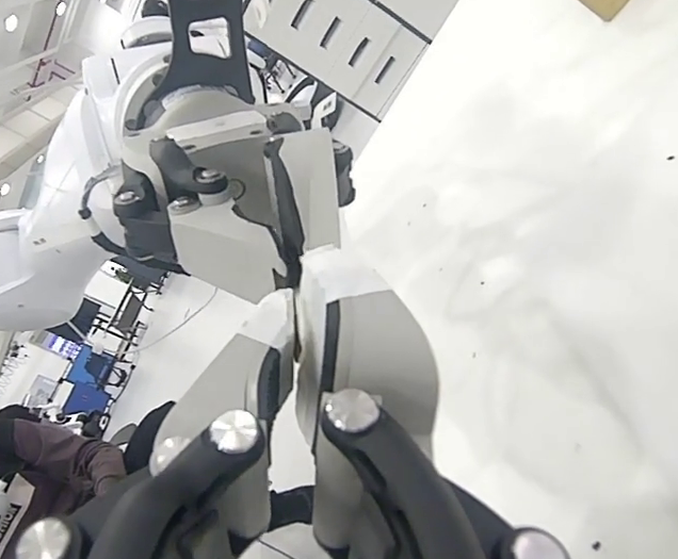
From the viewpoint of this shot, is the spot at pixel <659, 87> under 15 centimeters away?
No
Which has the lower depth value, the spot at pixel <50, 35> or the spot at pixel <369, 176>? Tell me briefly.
Pretty sure it's the spot at pixel <369, 176>.
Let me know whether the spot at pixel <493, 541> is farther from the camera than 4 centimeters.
Yes
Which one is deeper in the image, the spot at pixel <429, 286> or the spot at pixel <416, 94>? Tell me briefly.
The more distant is the spot at pixel <416, 94>.
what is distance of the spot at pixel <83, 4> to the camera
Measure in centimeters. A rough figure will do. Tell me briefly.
About 550 centimeters.
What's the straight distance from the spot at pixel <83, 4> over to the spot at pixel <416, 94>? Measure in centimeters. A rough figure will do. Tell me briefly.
Best guess: 655 centimeters.
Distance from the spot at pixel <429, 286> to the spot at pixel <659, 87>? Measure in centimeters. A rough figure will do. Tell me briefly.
Roughly 15 centimeters in a straight line.
